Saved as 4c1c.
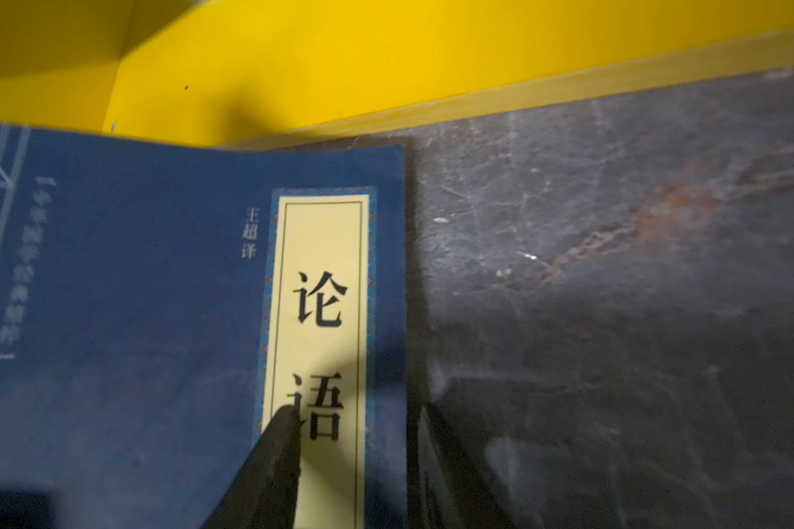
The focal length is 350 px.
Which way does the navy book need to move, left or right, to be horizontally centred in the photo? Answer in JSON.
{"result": "right"}
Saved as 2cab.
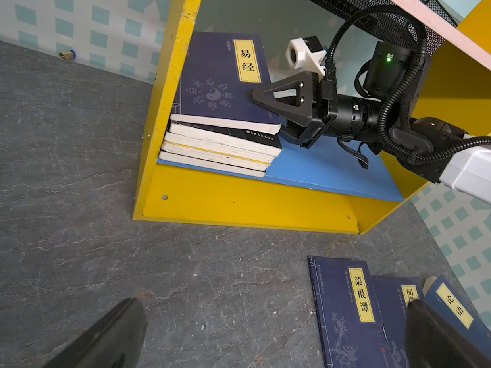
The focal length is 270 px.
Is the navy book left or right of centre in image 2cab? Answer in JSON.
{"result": "right"}
